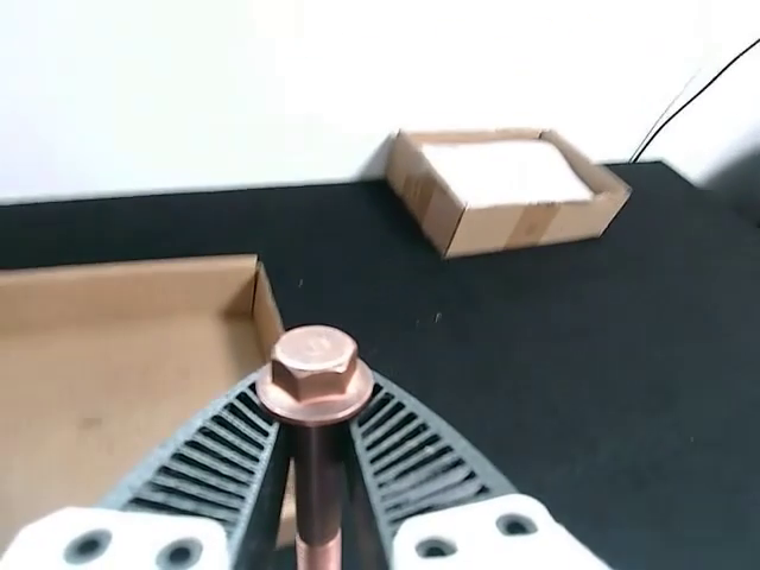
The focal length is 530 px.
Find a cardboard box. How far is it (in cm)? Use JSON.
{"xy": [460, 228], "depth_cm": 45.8}
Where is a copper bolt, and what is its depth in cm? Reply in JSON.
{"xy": [315, 385], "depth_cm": 10.5}
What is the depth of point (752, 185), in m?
0.833
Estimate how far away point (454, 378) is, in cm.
38.0
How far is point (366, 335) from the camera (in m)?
0.399
